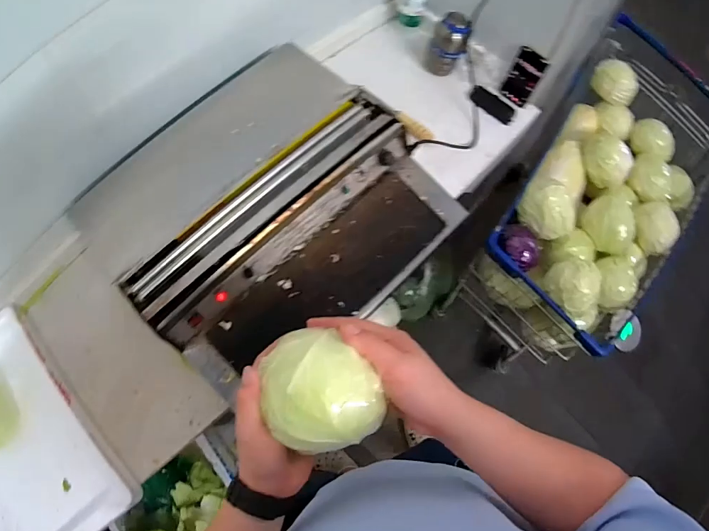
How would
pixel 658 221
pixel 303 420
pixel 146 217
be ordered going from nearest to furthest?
pixel 303 420 < pixel 146 217 < pixel 658 221

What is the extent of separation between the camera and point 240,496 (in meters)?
0.34

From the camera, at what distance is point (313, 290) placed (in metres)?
0.63

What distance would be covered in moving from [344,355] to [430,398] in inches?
3.11

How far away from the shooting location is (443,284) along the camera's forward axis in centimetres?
142.0

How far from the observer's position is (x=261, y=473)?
0.34 m

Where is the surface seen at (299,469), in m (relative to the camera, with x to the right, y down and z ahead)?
(-0.047, 0.188, 0.369)

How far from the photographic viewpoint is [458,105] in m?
0.90

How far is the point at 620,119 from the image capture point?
940mm

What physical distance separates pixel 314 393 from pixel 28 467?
65.5 centimetres

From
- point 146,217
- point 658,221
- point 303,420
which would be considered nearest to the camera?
point 303,420

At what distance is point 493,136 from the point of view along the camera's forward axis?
0.88 metres

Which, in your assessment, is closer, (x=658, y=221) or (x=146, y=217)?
(x=146, y=217)

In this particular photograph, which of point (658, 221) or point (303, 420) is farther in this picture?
point (658, 221)

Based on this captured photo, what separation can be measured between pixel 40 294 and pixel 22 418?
24.6cm

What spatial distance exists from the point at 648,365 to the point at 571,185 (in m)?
2.12

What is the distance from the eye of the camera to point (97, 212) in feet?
2.23

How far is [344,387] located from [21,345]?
0.67 meters

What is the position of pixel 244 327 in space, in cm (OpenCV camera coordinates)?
(-15.6, 8.9, 60.9)

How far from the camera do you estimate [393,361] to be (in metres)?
0.35

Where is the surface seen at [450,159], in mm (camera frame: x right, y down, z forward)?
(198, -216, 864)

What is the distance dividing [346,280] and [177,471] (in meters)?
0.86

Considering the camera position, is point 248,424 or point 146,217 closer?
point 248,424
